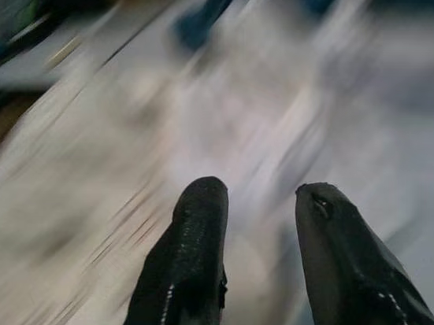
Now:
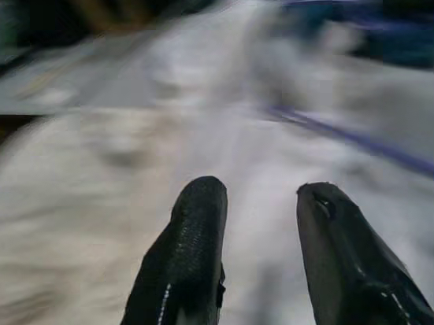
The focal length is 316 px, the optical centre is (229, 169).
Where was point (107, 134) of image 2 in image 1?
[123, 93]
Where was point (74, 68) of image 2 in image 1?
[94, 38]
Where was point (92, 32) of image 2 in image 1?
[111, 2]
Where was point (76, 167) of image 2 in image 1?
[95, 122]
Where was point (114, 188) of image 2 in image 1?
[130, 142]
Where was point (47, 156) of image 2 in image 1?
[68, 112]
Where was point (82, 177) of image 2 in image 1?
[100, 132]
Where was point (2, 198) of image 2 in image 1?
[28, 150]
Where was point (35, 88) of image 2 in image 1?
[57, 57]
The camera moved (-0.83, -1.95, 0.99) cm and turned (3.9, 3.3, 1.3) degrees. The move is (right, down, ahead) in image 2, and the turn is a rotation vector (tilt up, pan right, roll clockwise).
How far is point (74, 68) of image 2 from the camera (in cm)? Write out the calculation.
In image 1: (94, 38)
Lens distortion: small
With the camera's turn undone = (94, 38) rotated by (-3.9, -3.3, -1.3) degrees = (73, 63)
Shift in y = 63 - 68 = -5 px, too small to triangulate
Estimated depth ≈ 80.8 cm
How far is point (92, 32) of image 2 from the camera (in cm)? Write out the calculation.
In image 1: (111, 2)
Lens distortion: small
With the camera's turn undone = (111, 2) rotated by (-3.9, -3.3, -1.3) degrees = (91, 28)
Shift in y = 28 - 32 = -4 px, too small to triangulate
Estimated depth ≈ 95.7 cm
